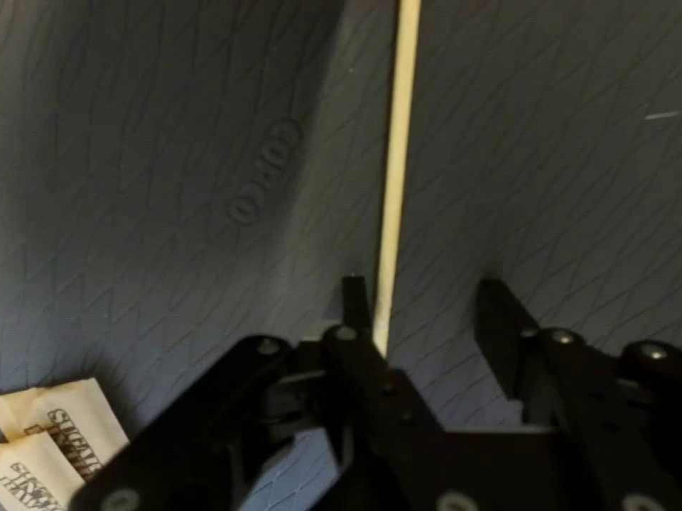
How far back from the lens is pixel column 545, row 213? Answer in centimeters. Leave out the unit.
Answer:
16.1
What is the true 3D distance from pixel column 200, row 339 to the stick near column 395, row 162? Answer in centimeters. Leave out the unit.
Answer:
9.1
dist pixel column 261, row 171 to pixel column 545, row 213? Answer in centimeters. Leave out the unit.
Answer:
8.8
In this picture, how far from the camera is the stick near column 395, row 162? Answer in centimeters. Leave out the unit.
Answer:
15.6
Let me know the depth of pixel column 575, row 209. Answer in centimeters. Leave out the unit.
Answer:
16.0
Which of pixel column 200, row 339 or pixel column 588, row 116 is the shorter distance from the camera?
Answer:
pixel column 588, row 116
